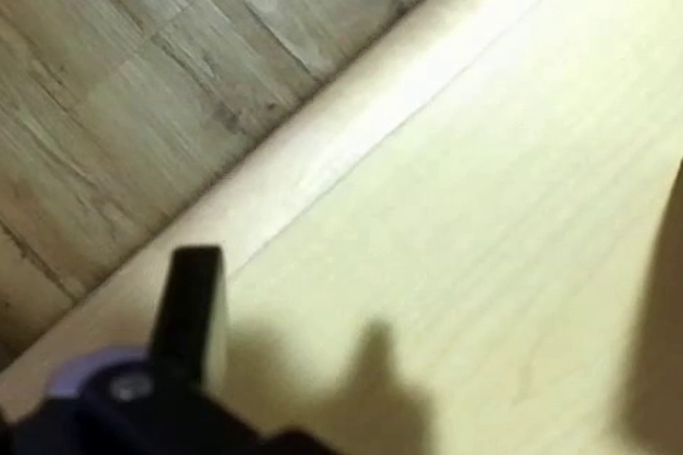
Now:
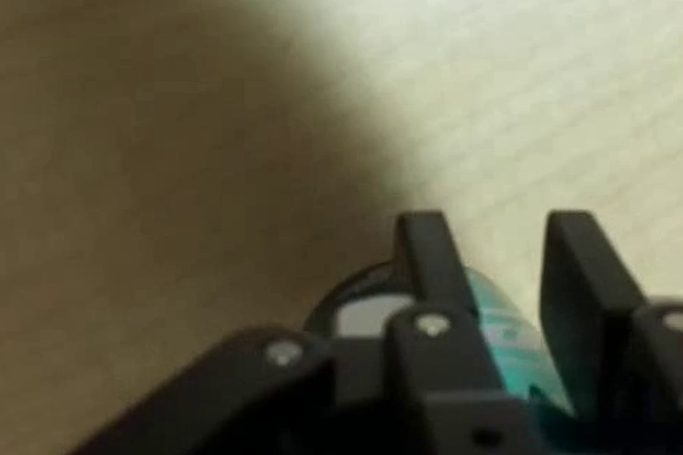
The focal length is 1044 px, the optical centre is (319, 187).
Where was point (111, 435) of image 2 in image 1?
on the gripper
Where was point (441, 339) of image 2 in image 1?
on the gripper
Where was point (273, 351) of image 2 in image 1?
on the gripper
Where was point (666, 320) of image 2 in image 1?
on the gripper
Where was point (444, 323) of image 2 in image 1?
on the gripper
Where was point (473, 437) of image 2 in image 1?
on the gripper
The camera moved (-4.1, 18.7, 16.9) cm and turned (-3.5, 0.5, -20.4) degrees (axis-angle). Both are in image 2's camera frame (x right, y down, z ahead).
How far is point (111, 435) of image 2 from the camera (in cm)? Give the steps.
Same point in image 1: it moves with the camera, so can't triangulate
Depth by eye: about 10.5 cm
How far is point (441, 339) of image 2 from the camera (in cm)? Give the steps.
Same point in image 1: it moves with the camera, so can't triangulate
Depth by eye: about 12.5 cm
